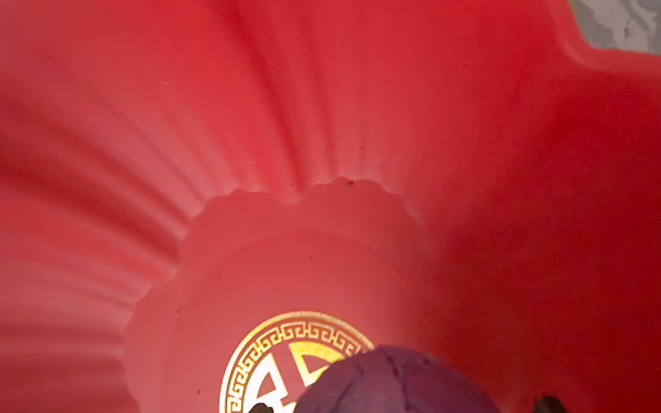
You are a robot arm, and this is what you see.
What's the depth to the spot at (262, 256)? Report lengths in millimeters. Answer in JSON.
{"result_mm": 155}
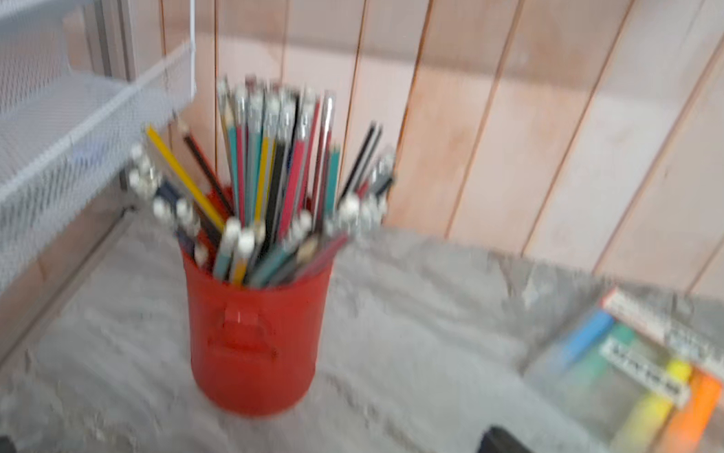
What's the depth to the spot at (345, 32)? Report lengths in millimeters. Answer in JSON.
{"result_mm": 388}
